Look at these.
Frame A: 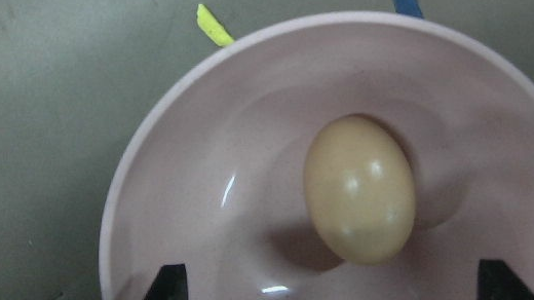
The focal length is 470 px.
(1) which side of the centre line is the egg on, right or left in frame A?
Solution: Right.
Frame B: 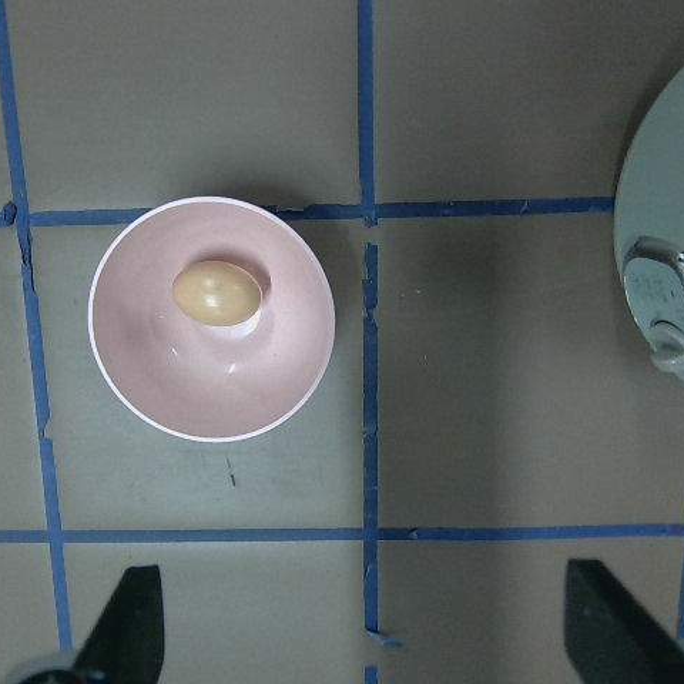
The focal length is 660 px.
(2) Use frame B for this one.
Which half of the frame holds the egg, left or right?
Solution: Left.
